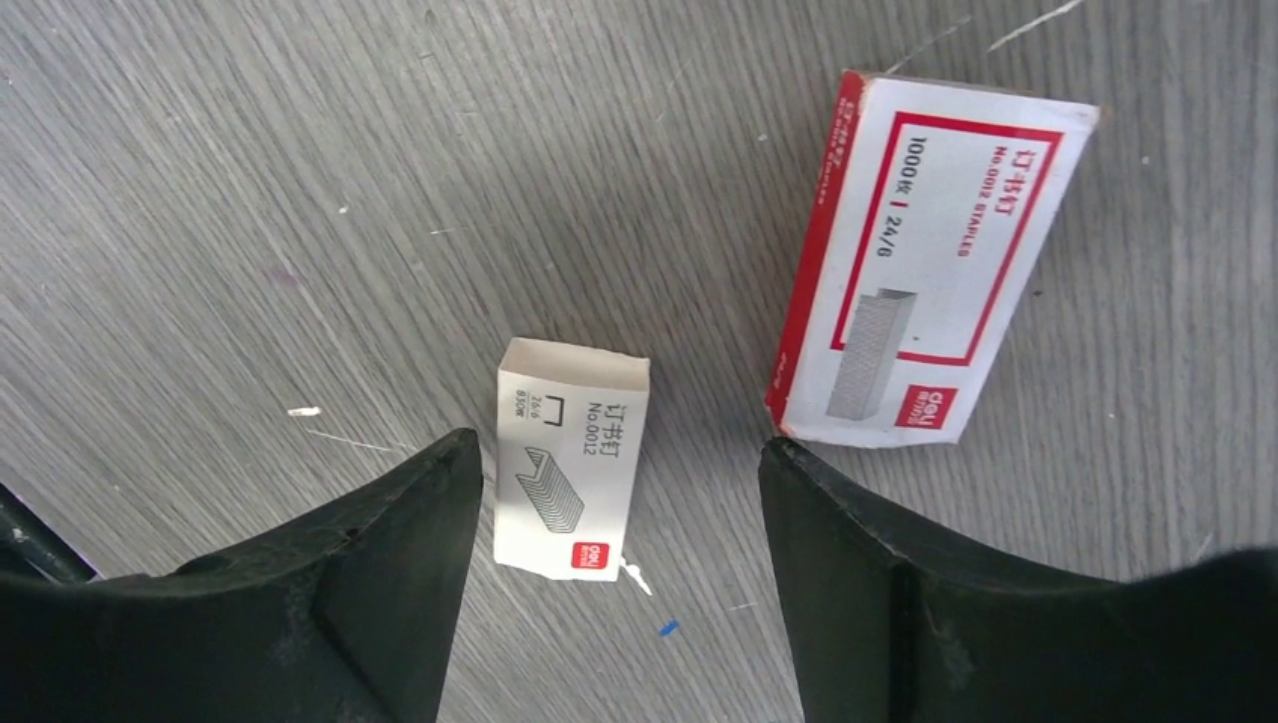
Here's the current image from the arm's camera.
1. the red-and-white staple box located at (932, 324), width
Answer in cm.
3.9 centimeters
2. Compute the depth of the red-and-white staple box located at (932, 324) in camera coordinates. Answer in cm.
11.9 centimeters
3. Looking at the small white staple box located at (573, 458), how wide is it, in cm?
3.0 centimeters
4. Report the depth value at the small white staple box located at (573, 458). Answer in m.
0.139 meters
